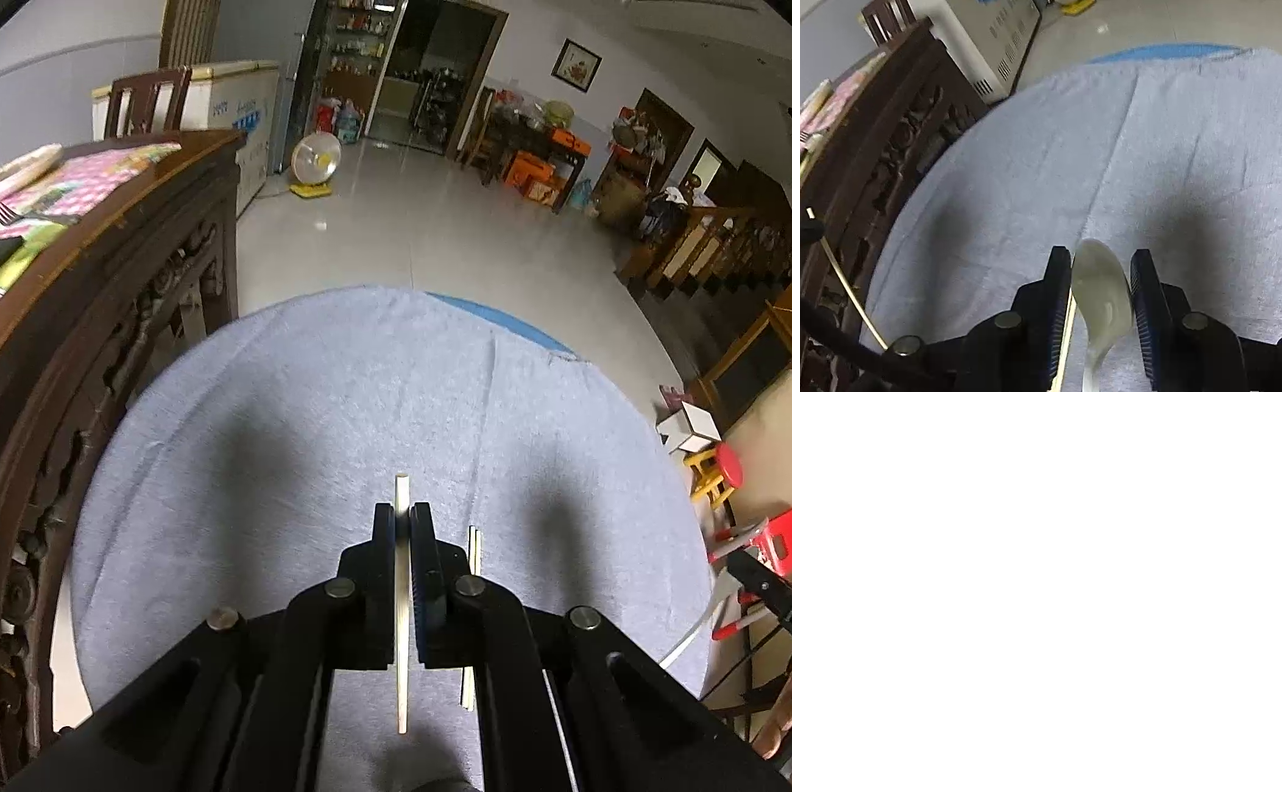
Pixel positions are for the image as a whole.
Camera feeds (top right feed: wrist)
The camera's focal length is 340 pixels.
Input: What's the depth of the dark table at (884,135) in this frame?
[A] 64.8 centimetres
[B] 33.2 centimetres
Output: [A]
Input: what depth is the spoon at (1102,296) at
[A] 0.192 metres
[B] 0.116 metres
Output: [B]
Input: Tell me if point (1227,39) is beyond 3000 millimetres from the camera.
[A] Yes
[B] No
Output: [B]
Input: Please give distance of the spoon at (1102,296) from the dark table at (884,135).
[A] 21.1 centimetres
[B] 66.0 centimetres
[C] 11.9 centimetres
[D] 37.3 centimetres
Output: [B]
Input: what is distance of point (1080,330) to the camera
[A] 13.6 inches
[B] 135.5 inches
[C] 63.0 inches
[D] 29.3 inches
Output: [A]
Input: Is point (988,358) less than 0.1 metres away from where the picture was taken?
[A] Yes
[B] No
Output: [A]
